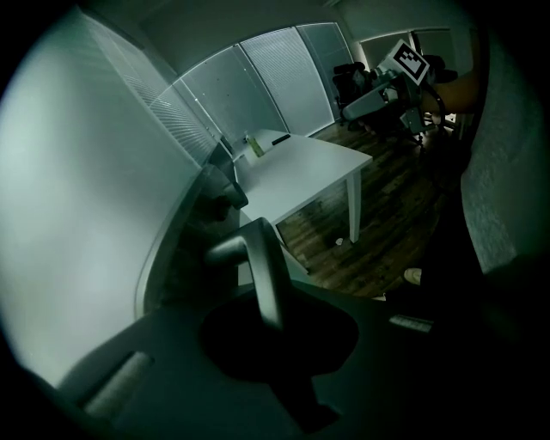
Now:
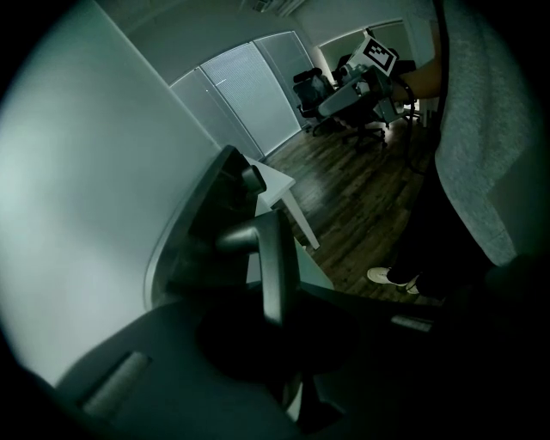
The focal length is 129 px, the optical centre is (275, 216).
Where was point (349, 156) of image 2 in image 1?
[387, 155]
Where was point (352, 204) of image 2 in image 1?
[392, 202]
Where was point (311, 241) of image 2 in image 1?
[352, 233]
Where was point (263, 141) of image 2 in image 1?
[295, 128]
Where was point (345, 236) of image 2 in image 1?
[384, 233]
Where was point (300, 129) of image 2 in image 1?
[333, 121]
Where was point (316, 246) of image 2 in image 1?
[355, 239]
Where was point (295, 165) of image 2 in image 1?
hidden
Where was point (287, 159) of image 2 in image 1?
hidden
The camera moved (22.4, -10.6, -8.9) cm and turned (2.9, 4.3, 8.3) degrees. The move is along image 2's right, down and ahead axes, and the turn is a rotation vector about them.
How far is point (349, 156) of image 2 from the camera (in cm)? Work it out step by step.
In image 1: (387, 155)
Lens distortion: too large to triangulate
Depth by eye ≈ 144.3 cm
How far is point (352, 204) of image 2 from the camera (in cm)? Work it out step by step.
In image 1: (392, 202)
Lens distortion: too large to triangulate
Depth by eye ≈ 108.8 cm
